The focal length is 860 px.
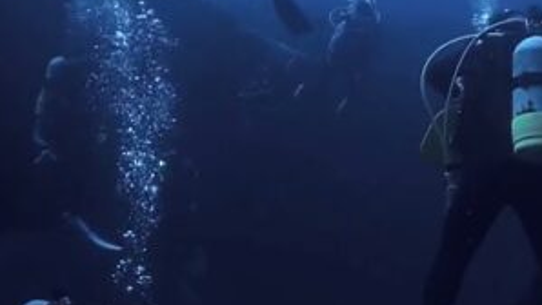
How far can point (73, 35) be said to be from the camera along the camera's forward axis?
11.1 metres

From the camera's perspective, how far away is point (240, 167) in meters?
11.5

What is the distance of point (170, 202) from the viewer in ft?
37.0

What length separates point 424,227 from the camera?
11.4 meters

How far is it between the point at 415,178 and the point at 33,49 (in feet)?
17.1

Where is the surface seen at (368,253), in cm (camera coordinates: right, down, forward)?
(127, 131, 1123)

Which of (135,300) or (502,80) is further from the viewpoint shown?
(135,300)

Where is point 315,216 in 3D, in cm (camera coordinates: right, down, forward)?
(60, 84, 1141)

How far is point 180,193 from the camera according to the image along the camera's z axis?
37.1 ft

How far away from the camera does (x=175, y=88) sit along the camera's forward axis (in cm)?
1180

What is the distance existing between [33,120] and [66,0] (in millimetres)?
1842

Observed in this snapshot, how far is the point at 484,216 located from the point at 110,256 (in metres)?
8.09

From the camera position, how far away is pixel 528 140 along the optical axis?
4.00 meters

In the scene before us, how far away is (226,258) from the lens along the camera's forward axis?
11.4 metres

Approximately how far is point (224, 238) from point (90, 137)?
2158 millimetres

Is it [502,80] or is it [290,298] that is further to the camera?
[290,298]

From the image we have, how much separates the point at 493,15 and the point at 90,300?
341 inches

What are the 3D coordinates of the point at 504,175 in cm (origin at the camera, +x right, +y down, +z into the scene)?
(121, 12, 437)

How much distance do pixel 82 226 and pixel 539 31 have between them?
19.2 feet

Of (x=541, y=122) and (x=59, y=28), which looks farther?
(x=59, y=28)

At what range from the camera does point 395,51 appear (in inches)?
640
